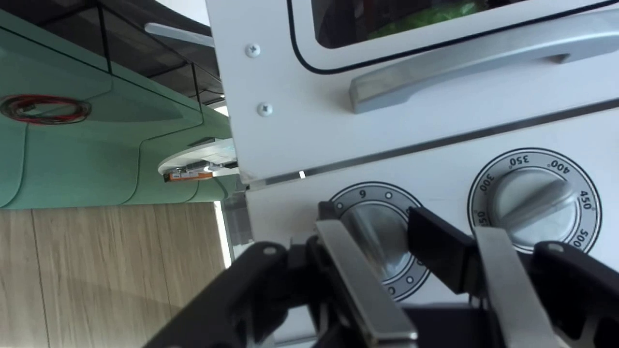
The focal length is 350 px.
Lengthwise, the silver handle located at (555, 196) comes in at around 3.9cm.
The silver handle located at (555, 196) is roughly 1.1cm across.
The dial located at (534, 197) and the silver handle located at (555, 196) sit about 0.9cm from each other.
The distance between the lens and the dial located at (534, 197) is 17.0cm.
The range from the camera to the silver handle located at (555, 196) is 16.8cm.
